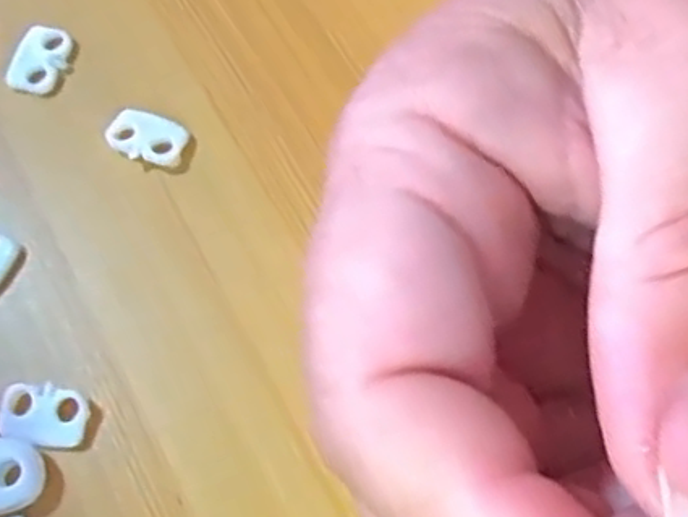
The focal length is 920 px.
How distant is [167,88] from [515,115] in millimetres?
138

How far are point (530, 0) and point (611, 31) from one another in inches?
0.44

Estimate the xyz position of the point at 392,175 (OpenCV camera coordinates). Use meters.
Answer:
(0.006, -0.009, 0.106)

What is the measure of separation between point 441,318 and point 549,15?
43mm

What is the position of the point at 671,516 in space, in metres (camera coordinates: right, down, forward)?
(0.030, 0.024, 0.083)

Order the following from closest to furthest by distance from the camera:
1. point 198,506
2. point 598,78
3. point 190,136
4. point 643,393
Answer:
point 643,393, point 598,78, point 198,506, point 190,136

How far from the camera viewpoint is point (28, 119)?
229 millimetres

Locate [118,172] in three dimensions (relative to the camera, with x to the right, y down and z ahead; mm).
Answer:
(-53, -20, 220)

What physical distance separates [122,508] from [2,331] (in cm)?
4.9

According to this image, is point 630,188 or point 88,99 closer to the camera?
point 630,188

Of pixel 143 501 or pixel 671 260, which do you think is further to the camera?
pixel 143 501

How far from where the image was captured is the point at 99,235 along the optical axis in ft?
0.701

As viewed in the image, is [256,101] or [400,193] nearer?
[400,193]

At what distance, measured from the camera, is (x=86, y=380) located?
0.647ft

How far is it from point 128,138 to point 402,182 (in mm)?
128

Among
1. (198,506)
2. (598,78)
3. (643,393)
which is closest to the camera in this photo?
(643,393)

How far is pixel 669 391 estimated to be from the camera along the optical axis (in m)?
0.088

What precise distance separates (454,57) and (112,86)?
13.9 cm

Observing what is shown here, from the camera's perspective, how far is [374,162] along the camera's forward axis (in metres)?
0.107

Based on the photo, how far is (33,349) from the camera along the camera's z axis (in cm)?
20.2

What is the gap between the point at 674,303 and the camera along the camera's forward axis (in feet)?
0.296

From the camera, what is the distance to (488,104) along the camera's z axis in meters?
0.109

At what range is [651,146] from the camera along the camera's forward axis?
0.099 meters
